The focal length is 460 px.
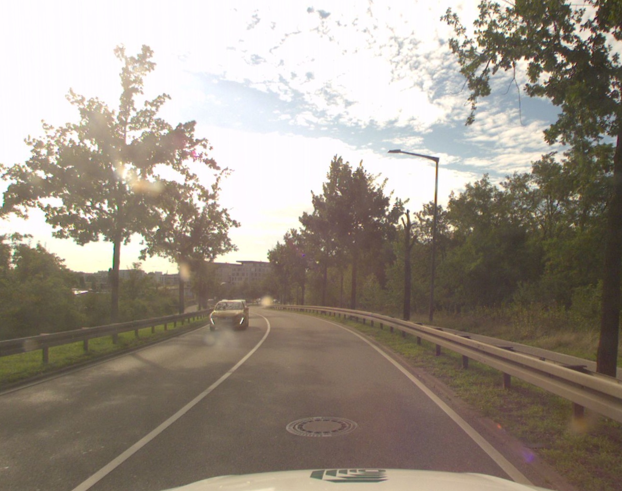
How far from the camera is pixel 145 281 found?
4428 cm

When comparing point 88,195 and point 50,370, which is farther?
point 88,195

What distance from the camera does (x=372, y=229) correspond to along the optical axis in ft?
96.3

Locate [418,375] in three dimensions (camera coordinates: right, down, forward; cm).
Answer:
(200, 240, 825)

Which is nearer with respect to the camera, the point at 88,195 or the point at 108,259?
the point at 88,195

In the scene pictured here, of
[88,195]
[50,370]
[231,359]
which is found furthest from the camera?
[88,195]

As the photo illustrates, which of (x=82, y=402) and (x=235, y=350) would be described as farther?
(x=235, y=350)

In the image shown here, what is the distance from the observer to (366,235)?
29.1 m

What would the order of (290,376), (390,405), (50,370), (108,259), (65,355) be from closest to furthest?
(390,405), (290,376), (50,370), (65,355), (108,259)

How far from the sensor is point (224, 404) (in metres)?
6.57

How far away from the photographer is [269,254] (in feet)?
213

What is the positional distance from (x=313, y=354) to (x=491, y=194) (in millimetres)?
32923

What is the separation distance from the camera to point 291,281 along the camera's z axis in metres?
65.7

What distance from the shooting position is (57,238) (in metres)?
16.9

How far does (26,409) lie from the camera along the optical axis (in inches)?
269

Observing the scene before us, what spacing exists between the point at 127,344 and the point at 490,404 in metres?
12.2

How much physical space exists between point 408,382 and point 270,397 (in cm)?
247

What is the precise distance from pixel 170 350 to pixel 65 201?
5.91m

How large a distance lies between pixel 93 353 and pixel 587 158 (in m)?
12.2

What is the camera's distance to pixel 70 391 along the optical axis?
8.11 meters

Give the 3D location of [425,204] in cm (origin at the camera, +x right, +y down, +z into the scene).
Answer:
(1174, -399, 4686)

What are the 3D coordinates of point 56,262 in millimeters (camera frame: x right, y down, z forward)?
(-12573, 942, 23957)

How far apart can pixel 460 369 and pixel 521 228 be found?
114 feet
